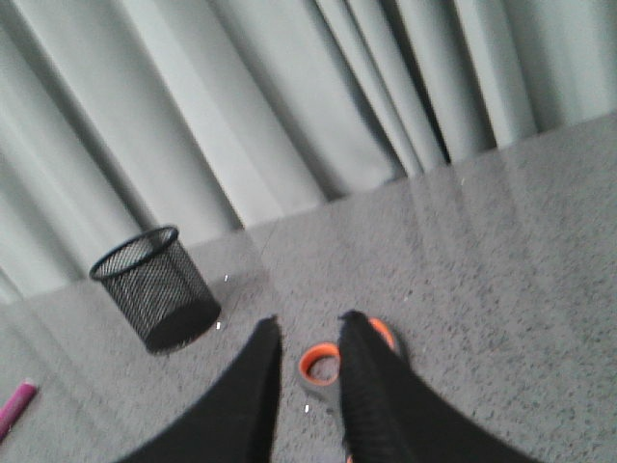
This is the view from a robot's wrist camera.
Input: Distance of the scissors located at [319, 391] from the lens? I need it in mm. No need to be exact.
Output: 308 mm
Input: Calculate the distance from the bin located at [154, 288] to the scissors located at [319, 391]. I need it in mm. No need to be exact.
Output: 208 mm
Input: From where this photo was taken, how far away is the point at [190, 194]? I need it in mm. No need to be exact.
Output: 678 mm
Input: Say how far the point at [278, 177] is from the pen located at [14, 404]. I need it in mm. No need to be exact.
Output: 382 mm
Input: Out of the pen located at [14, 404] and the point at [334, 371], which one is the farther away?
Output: the pen located at [14, 404]
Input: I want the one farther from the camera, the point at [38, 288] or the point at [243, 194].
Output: the point at [38, 288]
